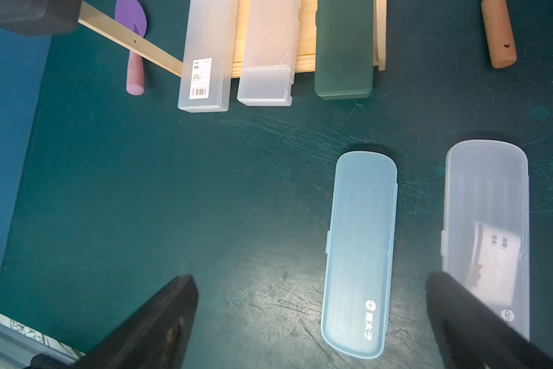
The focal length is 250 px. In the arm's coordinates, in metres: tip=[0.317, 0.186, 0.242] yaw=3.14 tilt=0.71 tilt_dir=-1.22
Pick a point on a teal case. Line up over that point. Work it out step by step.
Teal case: at (360, 252)
Where the gripper would land: (357, 234)
Offset right in the picture ≈ 0.002 m
Offset up in the picture ≈ -0.020 m
Picture right, in the arm's axes = (cos(yaw), sin(yaw)) = (cos(3.14), sin(3.14)) = (-1.000, 0.002)
Picture up, in the arm's axes = (-sin(yaw), cos(yaw)) = (-0.002, -1.000)
Move = offset right × picture right + offset up × picture up = 0.002 × (-1.000, 0.002) + (-0.020) × (-0.002, -1.000) = (-0.002, 0.020) m
Goal = tip + move = (0.317, 0.186) + (-0.002, 0.020) = (0.315, 0.206) m
Length of the move = √((-0.002)² + 0.020²) = 0.02010 m
Lined up before moving (within 0.02 m)? 0.02010 ≥ 0.02, so no
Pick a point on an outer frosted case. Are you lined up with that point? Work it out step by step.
Outer frosted case: at (207, 45)
Where the gripper would land: (357, 234)
Offset right in the picture ≈ -0.205 m
Offset up in the picture ≈ 0.244 m
Picture right, in the arm's axes = (cos(yaw), sin(yaw)) = (cos(3.14), sin(3.14)) = (-1.000, 0.002)
Picture up, in the arm's axes = (-sin(yaw), cos(yaw)) = (-0.002, -1.000)
Move = offset right × picture right + offset up × picture up = -0.205 × (-1.000, 0.002) + 0.244 × (-0.002, -1.000) = (0.205, -0.244) m
Goal = tip + move = (0.317, 0.186) + (0.205, -0.244) = (0.522, -0.058) m
Length of the move = √(0.205² + (-0.244)²) = 0.319 m
Lined up (within 0.02 m)? 0.319 ≥ 0.02, so no
